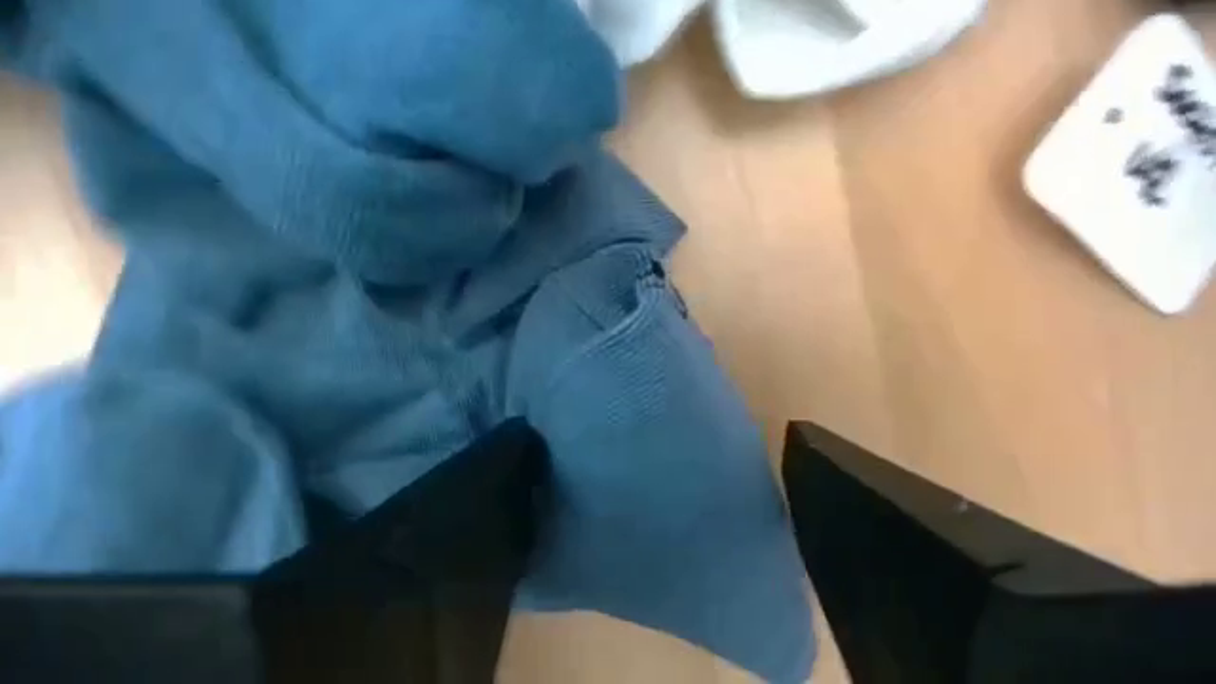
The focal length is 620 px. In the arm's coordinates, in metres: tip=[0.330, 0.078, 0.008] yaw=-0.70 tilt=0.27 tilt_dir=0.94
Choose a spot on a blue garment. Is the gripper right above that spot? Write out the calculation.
Blue garment: at (627, 447)
Going straight down, the gripper lands at: (671, 449)
Gap right in the picture ≈ -0.007 m
Gap up in the picture ≈ 0.004 m
Picture right, in the arm's axes = (cos(yaw), sin(yaw)) = (cos(-0.70), sin(-0.70)) = (0.765, -0.644)
Picture up, in the arm's axes = (-sin(yaw), cos(yaw)) = (0.644, 0.765)
Move = gap right × picture right + gap up × picture up = -0.007 × (0.765, -0.644) + 0.004 × (0.644, 0.765) = (-0.003, 0.008) m
New position = tip + move = (0.330, 0.078) + (-0.003, 0.008) = (0.327, 0.086) m
Length of the move = √((-0.003)² + 0.008²) = 0.009 m
Lined up (within 0.02 m)? 0.009 < 0.02, so yes
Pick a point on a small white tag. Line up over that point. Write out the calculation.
Small white tag: at (1139, 162)
Going straight down, the gripper lands at: (671, 449)
Gap right in the picture ≈ 0.092 m
Gap up in the picture ≈ 0.052 m
Picture right, in the arm's axes = (cos(yaw), sin(yaw)) = (cos(-0.70), sin(-0.70)) = (0.765, -0.644)
Picture up, in the arm's axes = (-sin(yaw), cos(yaw)) = (0.644, 0.765)
Move = gap right × picture right + gap up × picture up = 0.092 × (0.765, -0.644) + 0.052 × (0.644, 0.765) = (0.104, -0.019) m
New position = tip + move = (0.330, 0.078) + (0.104, -0.019) = (0.434, 0.059) m
Length of the move = √(0.104² + (-0.019)²) = 0.106 m
Lined up to begin with (within 0.02 m)? 0.106 ≥ 0.02, so no
